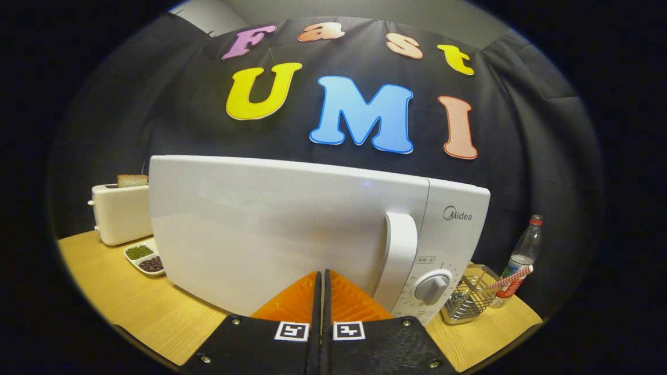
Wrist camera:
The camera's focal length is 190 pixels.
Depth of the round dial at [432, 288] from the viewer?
approximately 12.1 centimeters

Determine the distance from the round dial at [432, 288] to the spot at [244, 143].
approximately 63.6 centimeters

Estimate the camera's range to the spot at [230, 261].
approximately 14.5 centimeters

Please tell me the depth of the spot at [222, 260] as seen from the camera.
approximately 14.6 centimeters

